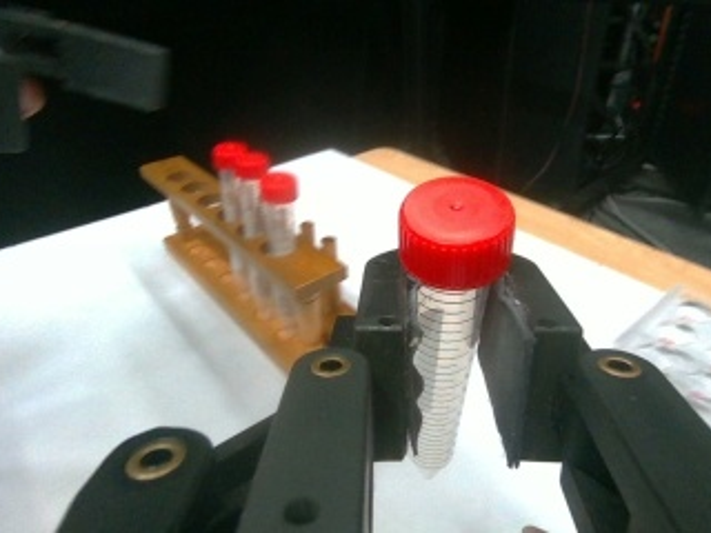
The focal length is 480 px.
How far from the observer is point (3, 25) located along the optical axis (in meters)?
0.182

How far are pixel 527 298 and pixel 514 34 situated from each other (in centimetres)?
149.6

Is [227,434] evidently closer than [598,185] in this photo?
Yes

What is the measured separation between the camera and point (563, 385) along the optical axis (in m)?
0.071

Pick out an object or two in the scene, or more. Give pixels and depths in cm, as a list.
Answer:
- tube [449,334]: 8.4 cm

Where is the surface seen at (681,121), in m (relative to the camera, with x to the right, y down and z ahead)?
(1.163, -0.521, 1.616)

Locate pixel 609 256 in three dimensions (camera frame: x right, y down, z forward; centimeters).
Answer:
(24.8, -1.0, 44.9)

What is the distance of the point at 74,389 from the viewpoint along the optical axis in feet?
1.078

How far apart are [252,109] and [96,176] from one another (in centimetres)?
39.8

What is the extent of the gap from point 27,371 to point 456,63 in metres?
1.455

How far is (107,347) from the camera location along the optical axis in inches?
14.25

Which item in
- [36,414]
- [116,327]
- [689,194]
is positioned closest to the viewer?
[36,414]

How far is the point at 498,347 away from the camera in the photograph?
84mm

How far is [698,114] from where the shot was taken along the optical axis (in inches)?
58.41

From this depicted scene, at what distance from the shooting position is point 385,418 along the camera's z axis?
77 mm

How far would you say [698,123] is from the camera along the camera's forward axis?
1.476 metres

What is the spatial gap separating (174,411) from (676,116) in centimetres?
198.0

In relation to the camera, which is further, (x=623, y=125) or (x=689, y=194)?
(x=623, y=125)
